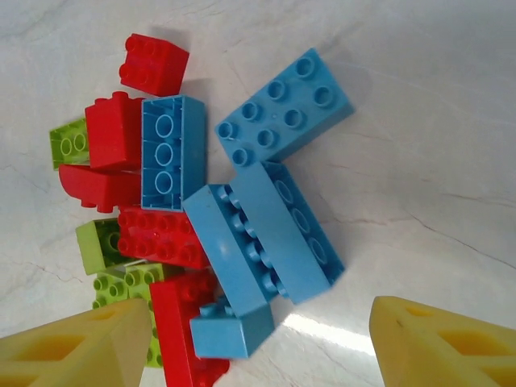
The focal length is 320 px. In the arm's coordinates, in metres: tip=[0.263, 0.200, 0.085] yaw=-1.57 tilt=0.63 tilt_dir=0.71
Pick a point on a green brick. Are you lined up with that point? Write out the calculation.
Green brick: pixel (97, 235)
Where the gripper would land if it went straight down: (305, 277)
Gap right in the image: about -0.132 m
Gap up in the image: about 0.011 m
Image right, in the arm's axes = (cos(yaw), sin(yaw)) = (cos(-1.57), sin(-1.57)) = (0.001, -1.000)
Image up, in the arm's axes = (-sin(yaw), cos(yaw)) = (1.000, 0.001)
Move = gap right * image right + gap up * image up = -0.132 * (0.001, -1.000) + 0.011 * (1.000, 0.001) = (0.011, 0.132) m
New position = tip + move = (0.263, 0.200) + (0.011, 0.132) = (0.274, 0.332) m
Length of the move = sqrt(0.011^2 + 0.132^2) = 0.132 m
Lined up (within 0.02 m)? 0.132 >= 0.02, so no
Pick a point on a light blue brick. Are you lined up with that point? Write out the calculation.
Light blue brick: pixel (174, 120)
Where the gripper would land if it went straight down: (305, 277)
Gap right in the image: about -0.076 m
Gap up in the image: about 0.077 m
Image right, in the arm's axes = (cos(yaw), sin(yaw)) = (cos(-1.57), sin(-1.57)) = (0.001, -1.000)
Image up, in the arm's axes = (-sin(yaw), cos(yaw)) = (1.000, 0.001)
Move = gap right * image right + gap up * image up = -0.076 * (0.001, -1.000) + 0.077 * (1.000, 0.001) = (0.077, 0.076) m
New position = tip + move = (0.263, 0.200) + (0.077, 0.076) = (0.340, 0.276) m
Length of the move = sqrt(0.077^2 + 0.076^2) = 0.108 m
Lined up (within 0.02 m)? 0.108 >= 0.02, so no
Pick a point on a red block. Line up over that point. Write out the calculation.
Red block: pixel (153, 68)
Where the gripper would land if it went straight down: (305, 277)
Gap right in the image: about -0.093 m
Gap up in the image: about 0.109 m
Image right, in the arm's axes = (cos(yaw), sin(yaw)) = (cos(-1.57), sin(-1.57)) = (0.001, -1.000)
Image up, in the arm's axes = (-sin(yaw), cos(yaw)) = (1.000, 0.001)
Move = gap right * image right + gap up * image up = -0.093 * (0.001, -1.000) + 0.109 * (1.000, 0.001) = (0.109, 0.093) m
New position = tip + move = (0.263, 0.200) + (0.109, 0.093) = (0.372, 0.293) m
Length of the move = sqrt(0.109^2 + 0.093^2) = 0.143 m
Lined up before the move (within 0.02 m)? 0.143 >= 0.02, so no
